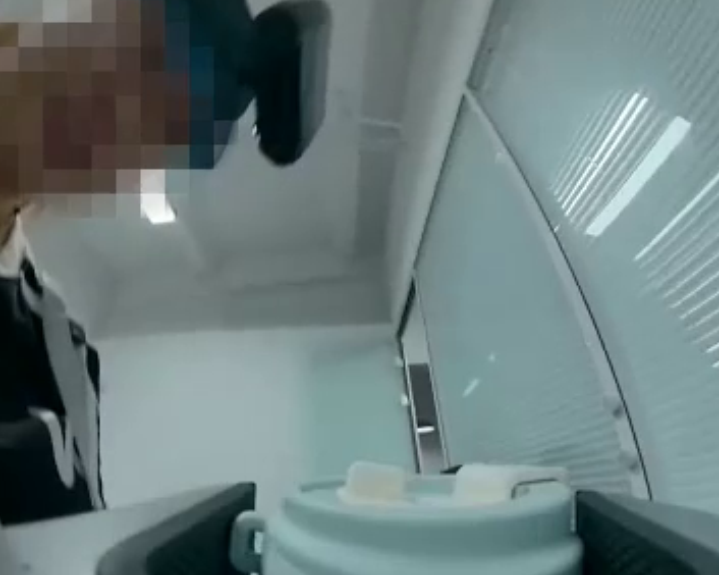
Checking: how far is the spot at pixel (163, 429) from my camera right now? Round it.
Around 226 cm.
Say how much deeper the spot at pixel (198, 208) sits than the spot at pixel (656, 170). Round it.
Around 238 cm.
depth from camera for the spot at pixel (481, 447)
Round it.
Around 94 cm.
